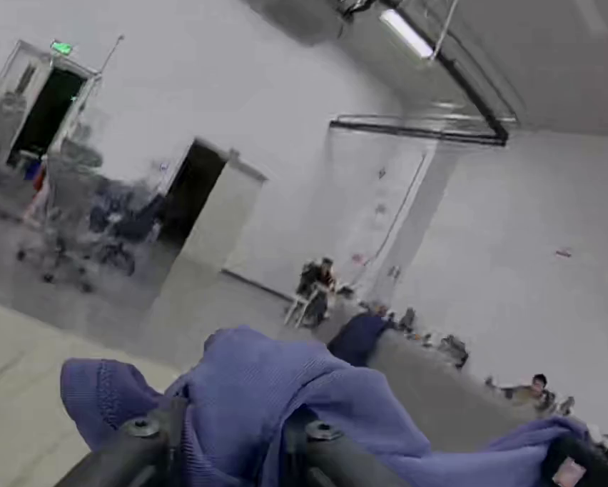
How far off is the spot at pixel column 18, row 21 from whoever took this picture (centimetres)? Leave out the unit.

480.8

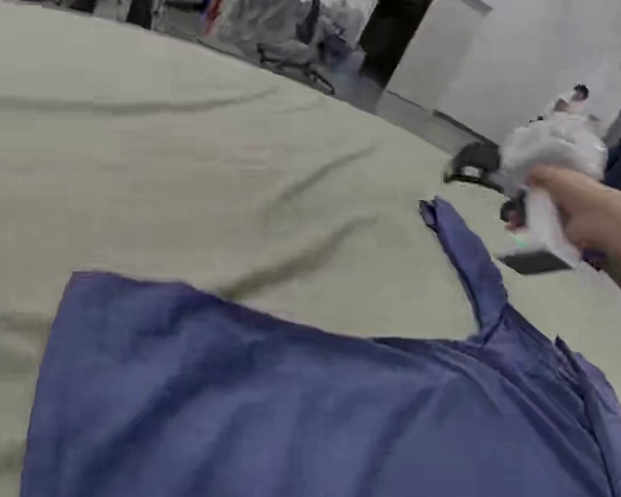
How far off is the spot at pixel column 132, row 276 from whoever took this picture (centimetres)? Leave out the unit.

29.9

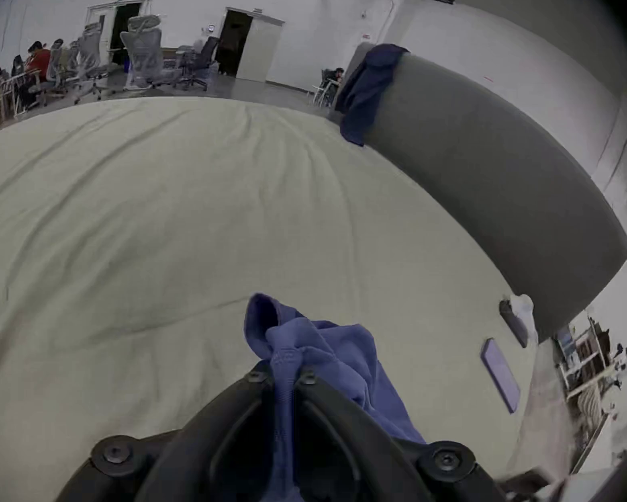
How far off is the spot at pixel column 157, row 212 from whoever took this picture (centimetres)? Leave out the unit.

26.7

